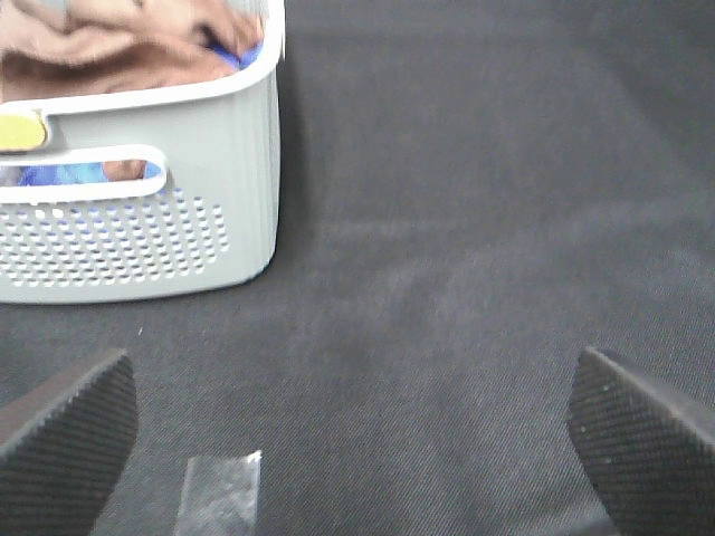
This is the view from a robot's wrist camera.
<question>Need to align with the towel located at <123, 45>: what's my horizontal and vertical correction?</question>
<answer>17.8 cm to the left; 6.3 cm up</answer>
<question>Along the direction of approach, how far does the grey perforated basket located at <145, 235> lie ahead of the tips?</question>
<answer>23.6 cm</answer>
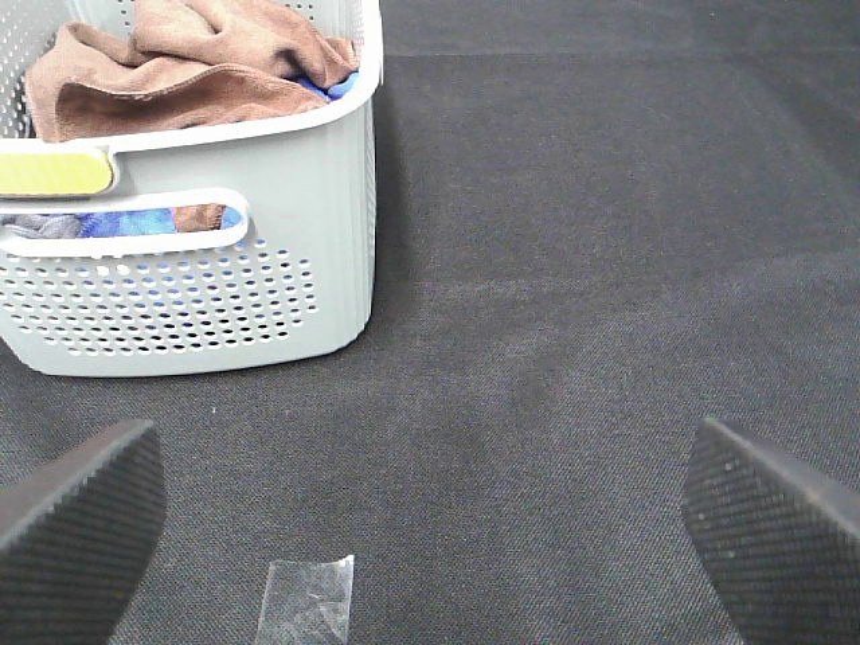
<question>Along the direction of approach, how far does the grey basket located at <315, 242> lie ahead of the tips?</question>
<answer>23.9 cm</answer>
